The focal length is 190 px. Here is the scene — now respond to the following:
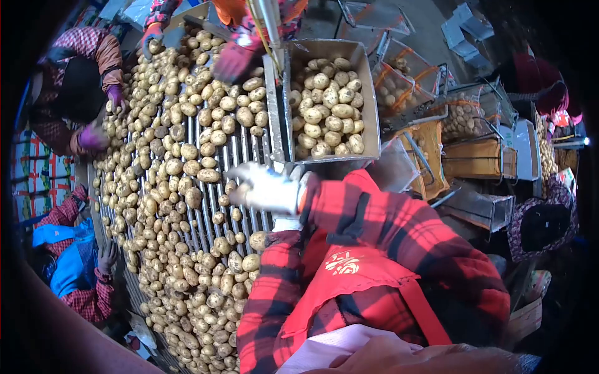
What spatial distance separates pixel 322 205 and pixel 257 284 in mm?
221

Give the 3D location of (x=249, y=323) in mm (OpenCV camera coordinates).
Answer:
(-99, 253, 298)

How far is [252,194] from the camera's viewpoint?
13.19 inches

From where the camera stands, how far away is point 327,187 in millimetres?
320

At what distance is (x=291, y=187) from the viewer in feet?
1.066

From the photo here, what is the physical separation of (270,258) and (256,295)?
3.36 inches

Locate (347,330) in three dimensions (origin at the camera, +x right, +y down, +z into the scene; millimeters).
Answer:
(45, 131, 143)

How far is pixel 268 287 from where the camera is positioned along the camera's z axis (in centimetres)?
35.0

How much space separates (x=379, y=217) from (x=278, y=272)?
0.757 feet

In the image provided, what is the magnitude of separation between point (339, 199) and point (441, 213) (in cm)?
127.1

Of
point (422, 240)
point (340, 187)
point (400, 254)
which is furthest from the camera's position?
point (340, 187)

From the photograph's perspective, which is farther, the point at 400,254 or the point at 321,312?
the point at 400,254

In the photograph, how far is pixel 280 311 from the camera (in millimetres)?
334

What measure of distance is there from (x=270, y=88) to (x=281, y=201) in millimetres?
324

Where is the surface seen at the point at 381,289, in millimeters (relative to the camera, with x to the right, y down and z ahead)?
(100, 119, 199)

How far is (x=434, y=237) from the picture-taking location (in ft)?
0.699

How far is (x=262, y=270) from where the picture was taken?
0.393 m

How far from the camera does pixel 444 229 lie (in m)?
0.221

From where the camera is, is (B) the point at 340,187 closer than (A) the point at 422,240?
No

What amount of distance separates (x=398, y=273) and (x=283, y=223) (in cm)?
27.3

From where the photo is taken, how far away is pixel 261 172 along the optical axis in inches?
13.61

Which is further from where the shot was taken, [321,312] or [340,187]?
[340,187]

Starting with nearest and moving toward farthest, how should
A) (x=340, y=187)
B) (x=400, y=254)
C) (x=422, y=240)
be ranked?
(x=422, y=240) < (x=400, y=254) < (x=340, y=187)
